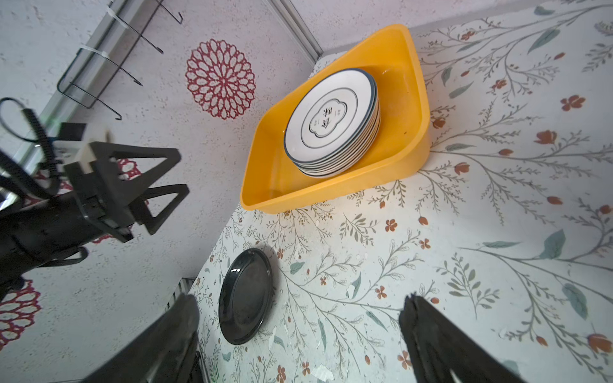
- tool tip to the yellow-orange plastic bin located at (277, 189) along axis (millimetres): 362
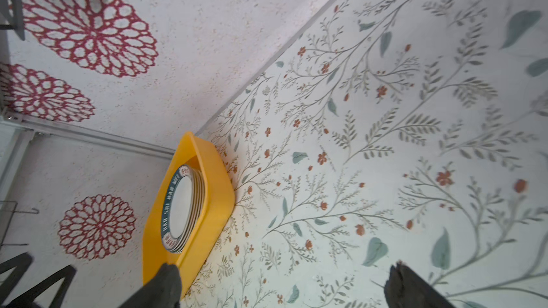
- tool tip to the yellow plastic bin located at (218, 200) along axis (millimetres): 254
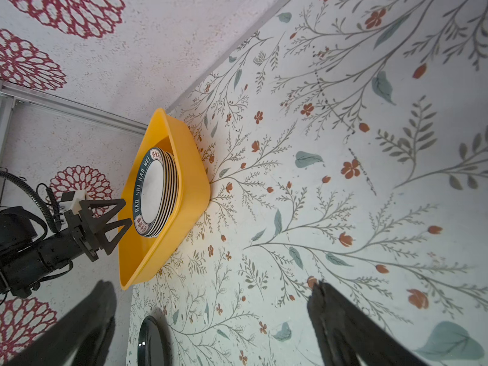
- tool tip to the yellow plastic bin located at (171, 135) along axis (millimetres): 286
